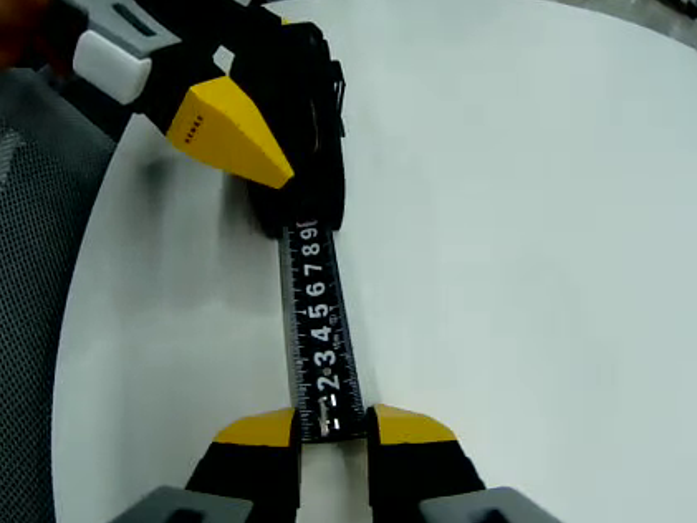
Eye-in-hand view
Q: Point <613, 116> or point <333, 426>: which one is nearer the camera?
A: point <333, 426>
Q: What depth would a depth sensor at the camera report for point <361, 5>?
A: about 348 millimeters
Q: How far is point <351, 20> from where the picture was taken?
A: about 319 millimeters
